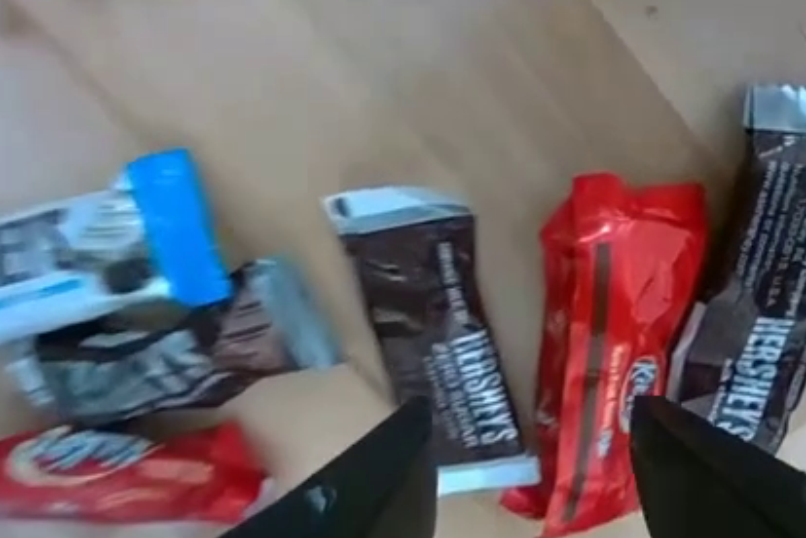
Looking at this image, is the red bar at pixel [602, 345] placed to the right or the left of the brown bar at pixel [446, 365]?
right

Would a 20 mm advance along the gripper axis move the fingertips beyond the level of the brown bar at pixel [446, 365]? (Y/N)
N

